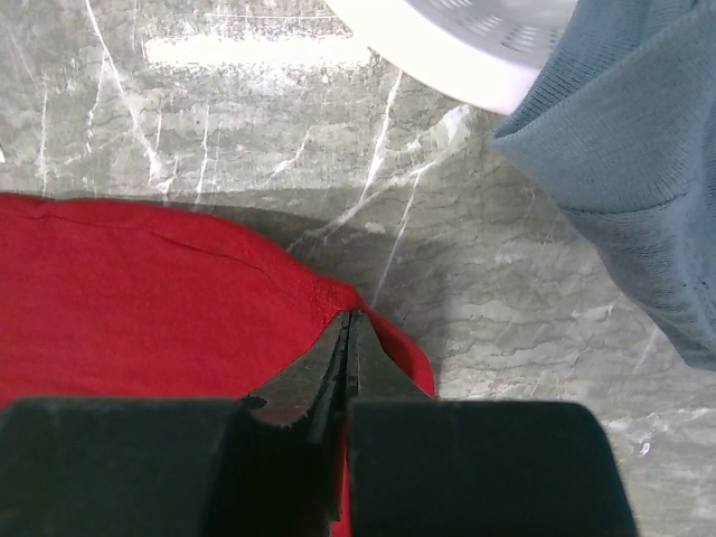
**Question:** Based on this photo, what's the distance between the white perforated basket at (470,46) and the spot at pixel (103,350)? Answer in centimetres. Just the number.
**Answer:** 27.2

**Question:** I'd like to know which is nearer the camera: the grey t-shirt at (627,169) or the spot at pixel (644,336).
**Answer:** grey t-shirt at (627,169)

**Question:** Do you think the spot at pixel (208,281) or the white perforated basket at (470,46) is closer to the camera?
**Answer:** white perforated basket at (470,46)

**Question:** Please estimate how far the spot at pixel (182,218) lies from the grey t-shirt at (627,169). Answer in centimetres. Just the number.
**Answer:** 19.6

